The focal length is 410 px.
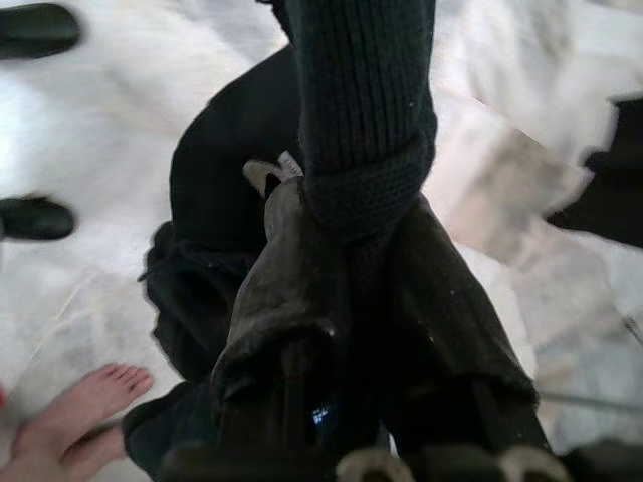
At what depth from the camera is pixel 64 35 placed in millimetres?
609

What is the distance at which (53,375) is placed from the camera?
67.7cm

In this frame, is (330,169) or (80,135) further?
(80,135)

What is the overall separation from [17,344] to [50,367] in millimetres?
61

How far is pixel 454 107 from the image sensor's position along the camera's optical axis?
873mm

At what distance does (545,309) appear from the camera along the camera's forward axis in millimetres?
1025

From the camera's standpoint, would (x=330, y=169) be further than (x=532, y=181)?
No

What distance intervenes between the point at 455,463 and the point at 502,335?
2.0 cm

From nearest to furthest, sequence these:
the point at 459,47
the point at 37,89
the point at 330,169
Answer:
the point at 330,169 < the point at 37,89 < the point at 459,47

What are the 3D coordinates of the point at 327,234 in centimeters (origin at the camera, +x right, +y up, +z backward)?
(0.1, 0.0, -6.1)

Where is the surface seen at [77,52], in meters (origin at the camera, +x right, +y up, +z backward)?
(-0.382, 0.289, -0.630)

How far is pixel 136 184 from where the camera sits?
67.7 centimetres

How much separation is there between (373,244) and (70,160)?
28.34 inches

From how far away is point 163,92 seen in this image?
68.6cm

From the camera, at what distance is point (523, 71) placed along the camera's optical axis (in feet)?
2.978

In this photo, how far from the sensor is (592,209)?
2.686 feet

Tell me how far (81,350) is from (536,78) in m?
1.078

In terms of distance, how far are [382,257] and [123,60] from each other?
737 mm

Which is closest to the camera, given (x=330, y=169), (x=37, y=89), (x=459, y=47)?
(x=330, y=169)

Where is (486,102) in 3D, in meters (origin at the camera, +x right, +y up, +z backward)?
(0.362, 0.297, -0.893)

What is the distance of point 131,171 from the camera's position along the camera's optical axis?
0.672 m

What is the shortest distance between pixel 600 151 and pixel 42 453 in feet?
3.791

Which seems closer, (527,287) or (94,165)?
(94,165)
